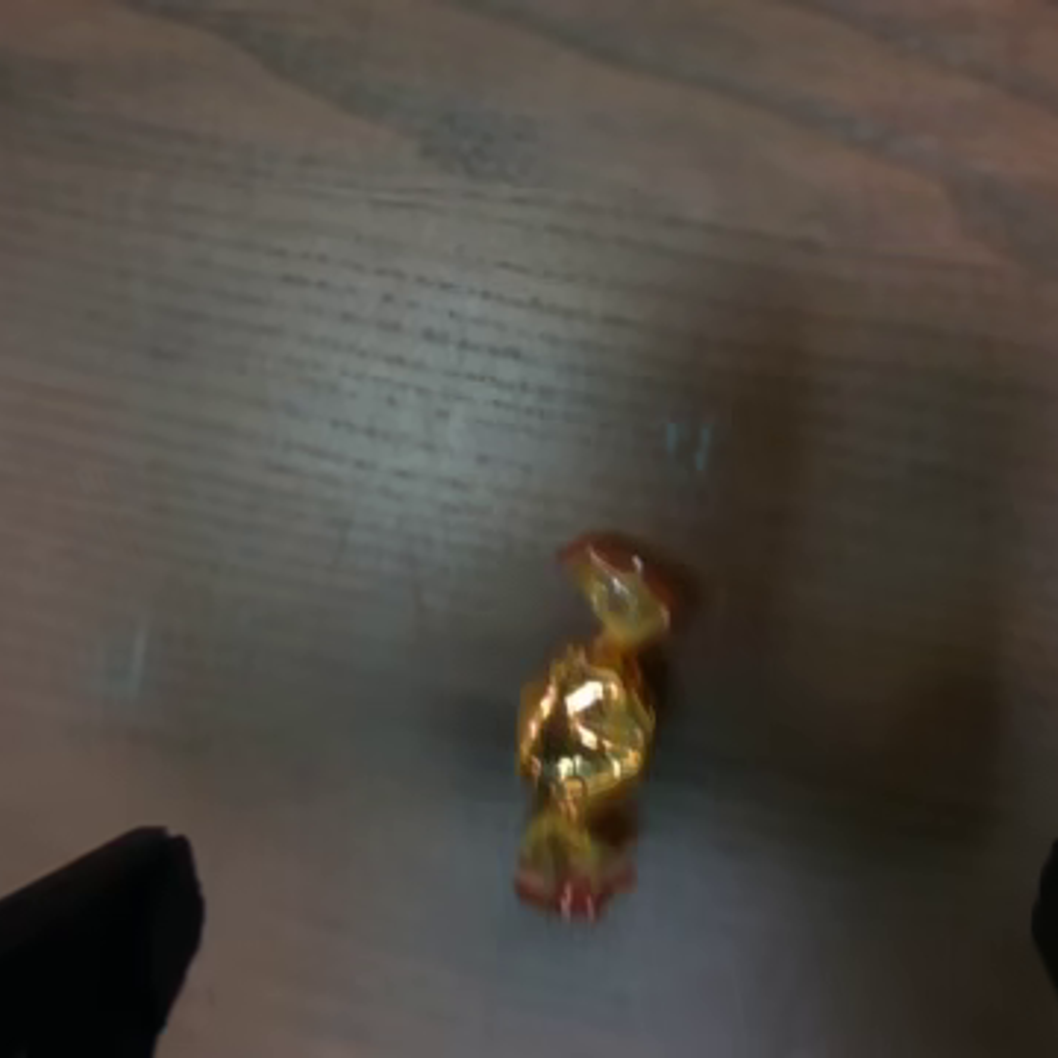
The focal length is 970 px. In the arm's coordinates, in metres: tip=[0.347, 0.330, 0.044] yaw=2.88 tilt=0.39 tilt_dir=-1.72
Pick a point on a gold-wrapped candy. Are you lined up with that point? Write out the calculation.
Gold-wrapped candy: at (586, 721)
Spot straight below the gripper: (651, 712)
Offset right in the image ≈ -0.010 m
Offset up in the image ≈ -0.002 m
Image right, in the arm's axes = (cos(yaw), sin(yaw)) = (cos(2.88), sin(2.88)) = (-0.966, 0.259)
Image up, in the arm's axes = (-sin(yaw), cos(yaw)) = (-0.259, -0.966)
Move = offset right · image right + offset up · image up = -0.010 · (-0.966, 0.259) + (-0.002) · (-0.259, -0.966) = (0.010, -0.001) m
New position = tip + move = (0.347, 0.330) + (0.010, -0.001) = (0.357, 0.329) m
Distance to move = √(0.010² + (-0.001)²) = 0.010 m
Lined up (within 0.02 m)? 0.010 < 0.02, so yes
